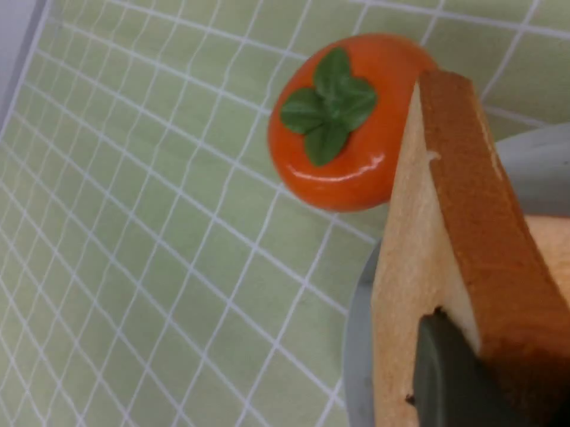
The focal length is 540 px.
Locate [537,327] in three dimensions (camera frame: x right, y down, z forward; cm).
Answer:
(4.3, 1.9, 9.3)

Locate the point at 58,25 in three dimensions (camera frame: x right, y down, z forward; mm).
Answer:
(-273, -228, 649)

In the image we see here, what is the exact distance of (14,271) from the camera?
1.937ft

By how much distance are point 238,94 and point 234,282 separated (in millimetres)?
137

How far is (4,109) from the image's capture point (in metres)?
0.730

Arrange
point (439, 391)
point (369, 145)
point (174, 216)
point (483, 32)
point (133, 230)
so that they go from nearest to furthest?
point (439, 391)
point (369, 145)
point (483, 32)
point (174, 216)
point (133, 230)

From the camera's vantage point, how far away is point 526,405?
0.292ft

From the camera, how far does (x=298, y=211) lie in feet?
1.083

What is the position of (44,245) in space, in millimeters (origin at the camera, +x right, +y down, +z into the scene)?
(-249, 33, 552)

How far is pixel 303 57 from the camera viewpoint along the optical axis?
13.95 inches

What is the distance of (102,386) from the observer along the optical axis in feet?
1.409

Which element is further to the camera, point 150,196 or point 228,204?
point 150,196

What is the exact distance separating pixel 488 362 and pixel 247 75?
327 mm

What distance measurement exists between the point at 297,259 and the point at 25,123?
488 mm

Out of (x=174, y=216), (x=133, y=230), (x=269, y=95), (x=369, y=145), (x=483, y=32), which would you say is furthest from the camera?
(x=133, y=230)

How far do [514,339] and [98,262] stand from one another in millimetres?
433

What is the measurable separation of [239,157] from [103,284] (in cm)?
18.3

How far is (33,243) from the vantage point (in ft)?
1.873

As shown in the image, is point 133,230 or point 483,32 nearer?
point 483,32

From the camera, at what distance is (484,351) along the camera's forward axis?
9.4 centimetres

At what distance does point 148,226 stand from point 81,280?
0.108 meters

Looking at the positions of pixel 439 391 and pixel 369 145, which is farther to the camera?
pixel 369 145

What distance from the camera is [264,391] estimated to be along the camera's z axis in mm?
318
